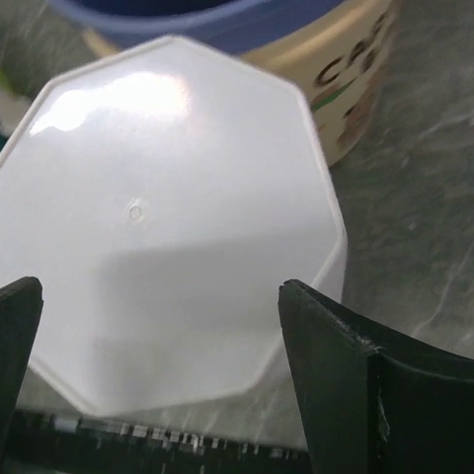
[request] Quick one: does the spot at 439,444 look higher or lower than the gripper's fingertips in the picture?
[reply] In the picture, the spot at 439,444 appears lower than the gripper's fingertips.
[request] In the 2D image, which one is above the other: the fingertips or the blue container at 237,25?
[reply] The blue container at 237,25 appears above the fingertips in the 2D image.
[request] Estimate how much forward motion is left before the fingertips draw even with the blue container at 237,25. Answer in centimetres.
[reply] The blue container at 237,25: 12.8 centimetres.
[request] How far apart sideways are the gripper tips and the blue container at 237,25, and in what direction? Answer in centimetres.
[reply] 3.4 centimetres right.
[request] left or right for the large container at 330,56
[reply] right
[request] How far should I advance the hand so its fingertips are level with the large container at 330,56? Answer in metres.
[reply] 0.159 metres or so.
